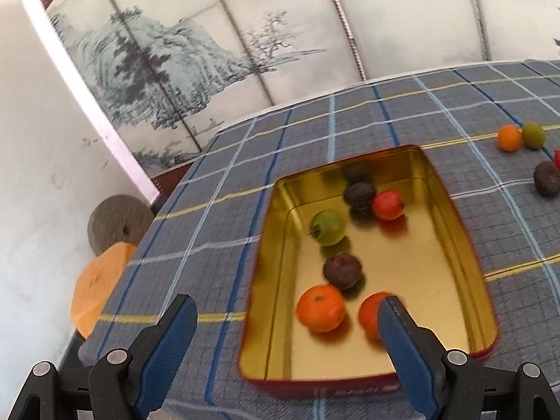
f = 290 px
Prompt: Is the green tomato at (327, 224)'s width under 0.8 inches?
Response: Nope.

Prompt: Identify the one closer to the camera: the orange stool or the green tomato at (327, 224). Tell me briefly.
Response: The green tomato is nearer.

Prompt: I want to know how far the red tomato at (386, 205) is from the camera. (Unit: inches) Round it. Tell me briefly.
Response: 11 inches.

